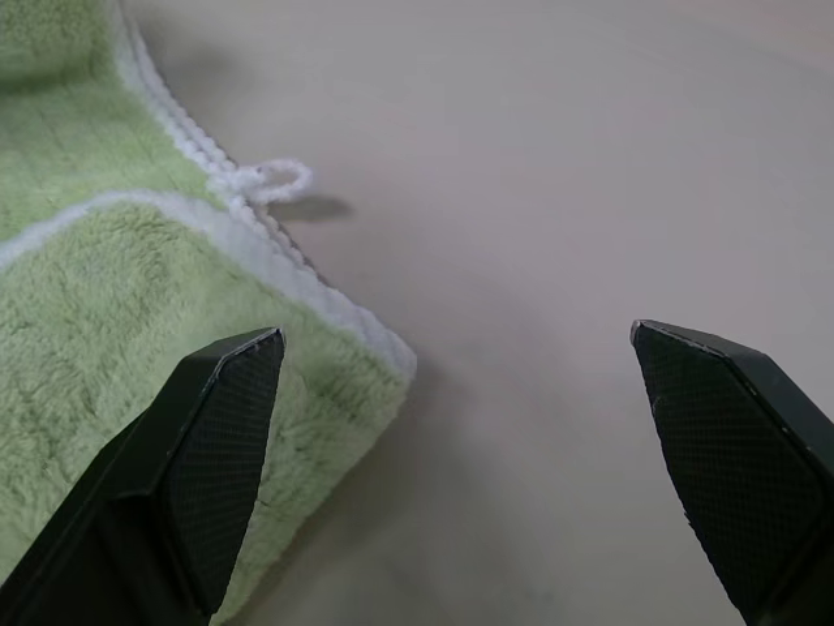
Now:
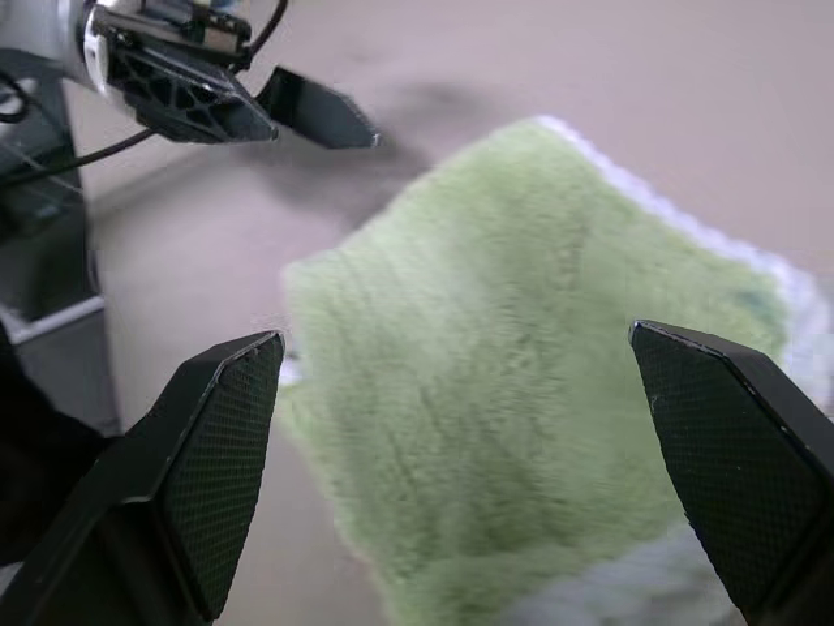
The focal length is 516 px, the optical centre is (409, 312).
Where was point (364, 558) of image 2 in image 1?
out of view
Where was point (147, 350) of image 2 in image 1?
out of view
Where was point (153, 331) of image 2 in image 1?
out of view
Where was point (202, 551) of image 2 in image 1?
on the gripper
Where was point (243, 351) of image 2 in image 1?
on the gripper
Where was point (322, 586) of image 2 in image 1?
out of view
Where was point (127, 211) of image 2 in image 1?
out of view
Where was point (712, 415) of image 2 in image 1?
on the gripper
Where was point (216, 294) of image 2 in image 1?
out of view
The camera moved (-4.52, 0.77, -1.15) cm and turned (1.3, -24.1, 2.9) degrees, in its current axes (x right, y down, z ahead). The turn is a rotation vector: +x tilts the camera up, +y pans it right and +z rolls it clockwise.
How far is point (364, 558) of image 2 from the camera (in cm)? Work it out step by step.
Same point in image 1: out of view, so can't triangulate
Estimated depth ≈ 13.9 cm
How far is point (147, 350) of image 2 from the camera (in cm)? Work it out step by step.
Same point in image 1: out of view, so can't triangulate
Estimated depth ≈ 23.7 cm
